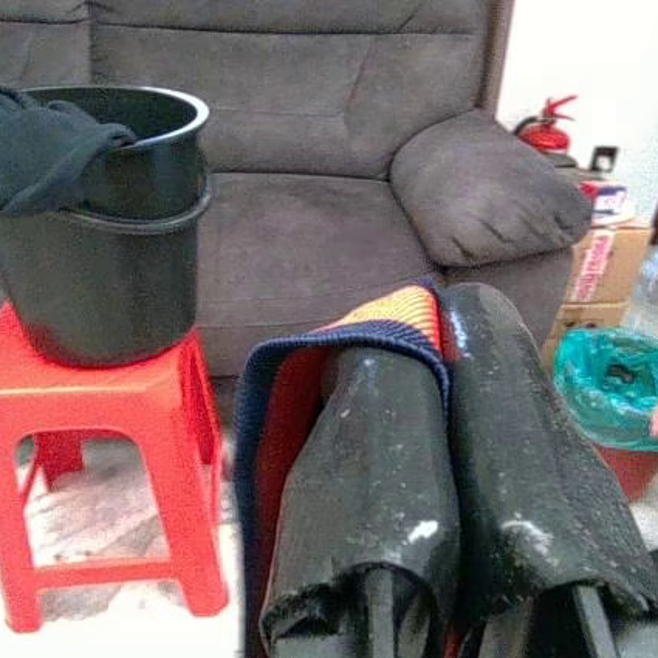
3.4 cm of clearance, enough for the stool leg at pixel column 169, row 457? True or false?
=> false
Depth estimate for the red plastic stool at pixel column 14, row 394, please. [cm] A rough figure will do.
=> 75 cm
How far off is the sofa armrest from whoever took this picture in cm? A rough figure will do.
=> 105 cm
